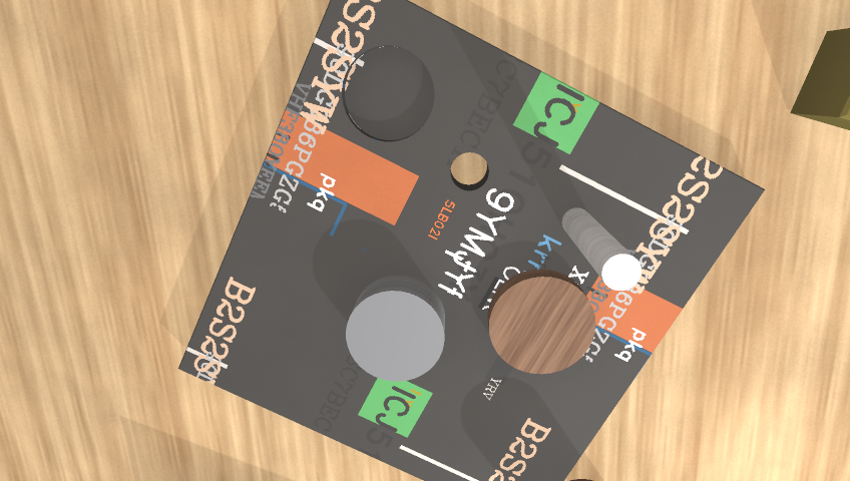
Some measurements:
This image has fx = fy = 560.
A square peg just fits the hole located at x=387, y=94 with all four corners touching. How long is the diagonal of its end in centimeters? 4cm
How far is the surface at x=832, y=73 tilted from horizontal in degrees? 90°
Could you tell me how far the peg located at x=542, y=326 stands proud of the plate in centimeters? 1cm
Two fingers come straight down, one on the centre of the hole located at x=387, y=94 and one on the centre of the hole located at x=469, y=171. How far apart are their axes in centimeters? 4cm
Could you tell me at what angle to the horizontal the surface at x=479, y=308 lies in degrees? 0°
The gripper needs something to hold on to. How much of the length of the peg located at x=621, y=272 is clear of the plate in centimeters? 6cm
